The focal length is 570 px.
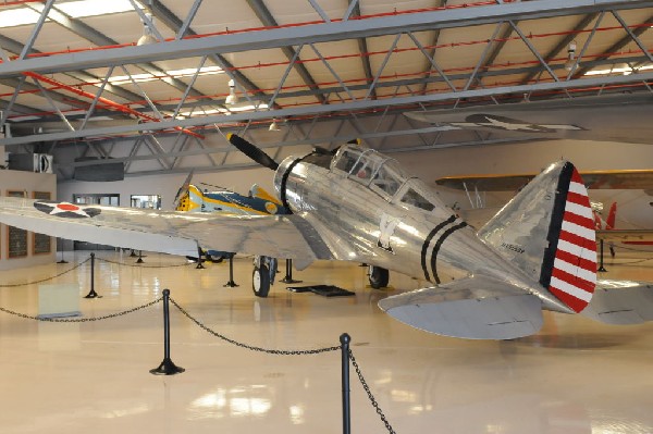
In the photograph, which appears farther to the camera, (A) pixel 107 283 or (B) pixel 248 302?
(A) pixel 107 283

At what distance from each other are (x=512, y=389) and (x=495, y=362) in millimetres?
788

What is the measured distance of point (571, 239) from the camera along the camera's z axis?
15.6 ft

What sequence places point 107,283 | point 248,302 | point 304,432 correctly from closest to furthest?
point 304,432, point 248,302, point 107,283

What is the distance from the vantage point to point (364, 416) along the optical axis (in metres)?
4.00

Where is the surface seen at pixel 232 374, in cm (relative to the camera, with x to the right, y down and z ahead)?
(-84, 141, 506)

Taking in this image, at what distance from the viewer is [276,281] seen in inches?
484

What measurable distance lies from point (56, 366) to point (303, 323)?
3.07 m

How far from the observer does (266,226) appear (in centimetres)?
878

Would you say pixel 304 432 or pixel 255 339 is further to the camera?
pixel 255 339

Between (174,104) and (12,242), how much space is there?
5863 millimetres

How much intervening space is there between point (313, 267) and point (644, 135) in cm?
1276

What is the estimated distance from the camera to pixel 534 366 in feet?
17.1

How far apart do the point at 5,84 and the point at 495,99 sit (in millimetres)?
14218

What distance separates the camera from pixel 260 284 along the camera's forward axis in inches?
385

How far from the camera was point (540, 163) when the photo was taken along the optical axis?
20250mm

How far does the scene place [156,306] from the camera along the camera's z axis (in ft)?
29.3

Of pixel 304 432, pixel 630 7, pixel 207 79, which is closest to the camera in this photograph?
pixel 304 432

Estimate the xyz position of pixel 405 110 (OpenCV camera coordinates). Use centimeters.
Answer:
(281, -380, 2022)

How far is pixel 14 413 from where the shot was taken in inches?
162

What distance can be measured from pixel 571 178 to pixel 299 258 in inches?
167

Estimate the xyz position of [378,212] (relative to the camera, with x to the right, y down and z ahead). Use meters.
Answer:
(0.65, -0.05, 7.14)

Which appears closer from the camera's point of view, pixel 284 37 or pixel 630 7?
pixel 284 37
